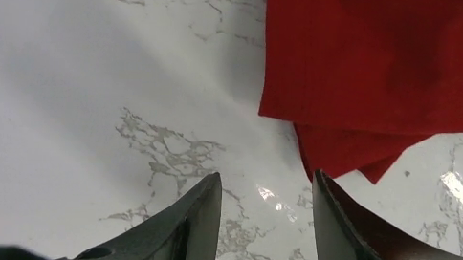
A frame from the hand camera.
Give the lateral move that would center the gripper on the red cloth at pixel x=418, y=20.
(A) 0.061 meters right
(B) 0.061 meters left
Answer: (A)
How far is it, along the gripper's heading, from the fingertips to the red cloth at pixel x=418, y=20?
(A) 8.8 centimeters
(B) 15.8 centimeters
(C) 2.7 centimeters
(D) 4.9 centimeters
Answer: (D)
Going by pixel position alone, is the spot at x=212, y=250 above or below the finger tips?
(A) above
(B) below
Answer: (B)
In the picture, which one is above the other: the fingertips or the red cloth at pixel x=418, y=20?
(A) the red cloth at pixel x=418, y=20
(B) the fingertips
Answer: (A)
